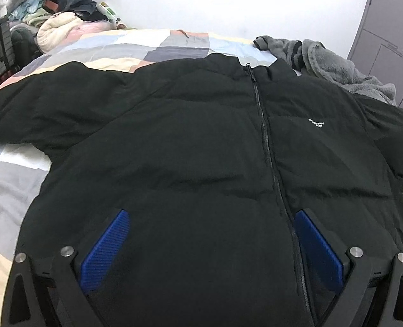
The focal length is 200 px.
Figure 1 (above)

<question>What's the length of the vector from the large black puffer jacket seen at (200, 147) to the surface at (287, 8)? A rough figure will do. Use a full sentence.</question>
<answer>Taking depth into account, the large black puffer jacket seen at (200, 147) and the surface at (287, 8) are 1765 mm apart.</answer>
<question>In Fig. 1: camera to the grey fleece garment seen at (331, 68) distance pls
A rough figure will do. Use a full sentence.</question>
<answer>The grey fleece garment seen at (331, 68) sits 453 mm from the camera.</answer>
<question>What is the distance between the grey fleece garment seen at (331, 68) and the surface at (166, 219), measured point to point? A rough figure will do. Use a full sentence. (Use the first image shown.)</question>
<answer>In the real scene, the grey fleece garment seen at (331, 68) and the surface at (166, 219) are separated by 621 mm, point to point.</answer>
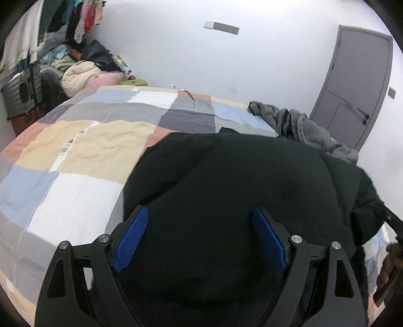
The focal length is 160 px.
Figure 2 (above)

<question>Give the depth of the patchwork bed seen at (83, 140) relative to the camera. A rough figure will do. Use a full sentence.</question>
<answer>The camera is separated from the patchwork bed seen at (83, 140) by 322 mm.</answer>
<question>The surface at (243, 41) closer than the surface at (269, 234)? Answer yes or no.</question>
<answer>no</answer>
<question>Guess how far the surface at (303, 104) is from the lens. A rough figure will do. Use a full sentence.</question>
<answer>Seen from the camera, the surface at (303, 104) lies at a depth of 1519 mm.</answer>
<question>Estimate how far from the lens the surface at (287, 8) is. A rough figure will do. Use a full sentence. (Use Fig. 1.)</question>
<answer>The camera is separated from the surface at (287, 8) by 1165 mm.</answer>
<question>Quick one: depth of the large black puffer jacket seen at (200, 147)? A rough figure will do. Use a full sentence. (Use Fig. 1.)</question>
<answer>The large black puffer jacket seen at (200, 147) lies at roughly 227 mm from the camera.</answer>
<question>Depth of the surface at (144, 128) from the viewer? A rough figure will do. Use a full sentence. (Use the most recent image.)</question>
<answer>The z-distance from the camera to the surface at (144, 128) is 414 mm.</answer>
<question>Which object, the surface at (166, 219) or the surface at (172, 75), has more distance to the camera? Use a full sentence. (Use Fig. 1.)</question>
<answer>When the surface at (166, 219) and the surface at (172, 75) are compared by camera distance, the farther is the surface at (172, 75).</answer>
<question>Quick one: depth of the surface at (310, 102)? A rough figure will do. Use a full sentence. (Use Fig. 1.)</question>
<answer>The surface at (310, 102) sits 309 mm from the camera.</answer>
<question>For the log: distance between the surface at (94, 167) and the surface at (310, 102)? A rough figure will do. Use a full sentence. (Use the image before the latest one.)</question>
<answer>The surface at (94, 167) and the surface at (310, 102) are 357 mm apart.</answer>
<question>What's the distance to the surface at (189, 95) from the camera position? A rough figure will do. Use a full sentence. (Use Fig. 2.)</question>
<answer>The camera sees the surface at (189, 95) at a depth of 689 mm.</answer>
